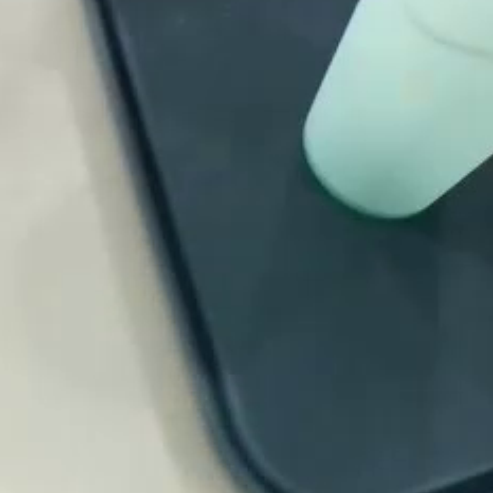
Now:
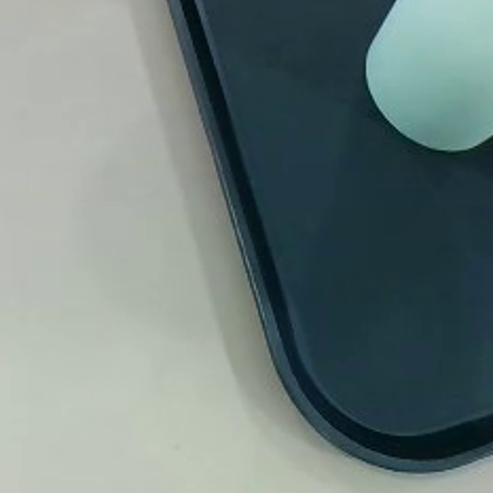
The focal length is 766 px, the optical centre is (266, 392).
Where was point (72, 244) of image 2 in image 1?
[4, 315]
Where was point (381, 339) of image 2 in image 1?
[326, 410]
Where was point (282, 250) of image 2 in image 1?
[220, 320]
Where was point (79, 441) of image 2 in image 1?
out of view
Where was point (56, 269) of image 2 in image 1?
out of view
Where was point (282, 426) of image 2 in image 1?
out of view
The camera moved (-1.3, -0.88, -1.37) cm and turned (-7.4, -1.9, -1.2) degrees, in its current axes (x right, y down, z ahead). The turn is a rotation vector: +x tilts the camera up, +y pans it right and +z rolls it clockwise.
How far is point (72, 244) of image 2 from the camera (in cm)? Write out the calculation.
Match in image 1: (4, 315)
Lens distortion: too large to triangulate
Depth by eye ≈ 27.9 cm
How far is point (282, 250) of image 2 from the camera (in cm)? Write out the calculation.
Match in image 1: (220, 320)
Lens distortion: small
Without the rotation = (220, 320) rotated by (7.4, 1.9, 1.2) degrees = (247, 218)
Disparity in x = 247 - 282 = -35 px
Pixels from centre = 247 - 266 = -19 px
Depth = (focal length · move right - pixels from centre · move ahead) / disparity = (766 · (-1.3) - (-19) · (-1.37)) / (-35) = (-995.8 - 26.03) / (-35) = -1021.83 / (-35) = 29.2 cm
